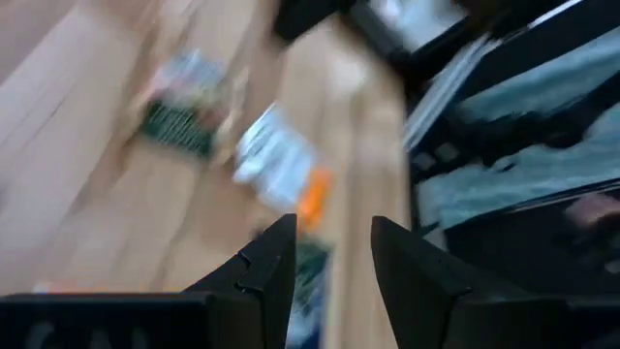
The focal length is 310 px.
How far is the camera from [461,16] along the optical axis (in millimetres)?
380

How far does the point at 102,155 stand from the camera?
5.84 inches

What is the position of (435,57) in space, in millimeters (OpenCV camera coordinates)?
(157, -153, 399)

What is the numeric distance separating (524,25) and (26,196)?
45.3 cm

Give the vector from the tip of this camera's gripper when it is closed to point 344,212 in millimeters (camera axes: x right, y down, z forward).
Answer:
(16, 10, 151)

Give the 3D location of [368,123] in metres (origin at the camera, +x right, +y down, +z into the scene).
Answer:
(0.060, -0.057, 0.336)

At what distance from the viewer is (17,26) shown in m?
0.14

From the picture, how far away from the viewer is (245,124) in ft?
0.71

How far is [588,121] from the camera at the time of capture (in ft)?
1.55

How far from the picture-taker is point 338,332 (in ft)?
0.71

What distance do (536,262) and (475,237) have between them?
1.153ft

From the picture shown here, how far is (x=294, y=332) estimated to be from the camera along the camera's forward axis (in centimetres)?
18.5

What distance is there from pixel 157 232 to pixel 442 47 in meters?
0.38

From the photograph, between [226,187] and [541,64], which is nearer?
[226,187]

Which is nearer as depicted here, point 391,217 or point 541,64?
point 391,217

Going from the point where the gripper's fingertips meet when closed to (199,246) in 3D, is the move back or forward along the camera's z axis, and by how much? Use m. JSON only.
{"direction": "forward", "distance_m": 0.057}

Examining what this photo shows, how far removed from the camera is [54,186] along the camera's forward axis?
132 millimetres

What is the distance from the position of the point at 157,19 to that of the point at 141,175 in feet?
0.34

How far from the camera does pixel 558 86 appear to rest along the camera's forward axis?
1.80m

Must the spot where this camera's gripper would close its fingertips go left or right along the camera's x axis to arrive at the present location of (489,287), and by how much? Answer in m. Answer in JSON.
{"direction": "right", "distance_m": 0.025}

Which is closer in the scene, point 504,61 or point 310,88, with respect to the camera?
point 310,88

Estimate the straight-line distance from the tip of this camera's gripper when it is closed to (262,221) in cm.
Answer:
10.1

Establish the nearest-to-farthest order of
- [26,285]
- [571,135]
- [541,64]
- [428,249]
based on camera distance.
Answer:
[428,249] < [26,285] < [571,135] < [541,64]

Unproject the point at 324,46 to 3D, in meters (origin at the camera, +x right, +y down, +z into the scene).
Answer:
(0.012, -0.136, 0.324)

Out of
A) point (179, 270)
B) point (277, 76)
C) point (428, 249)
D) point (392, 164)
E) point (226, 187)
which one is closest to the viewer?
point (428, 249)

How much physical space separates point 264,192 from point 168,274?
75 millimetres

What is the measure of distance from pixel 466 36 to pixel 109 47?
36.9cm
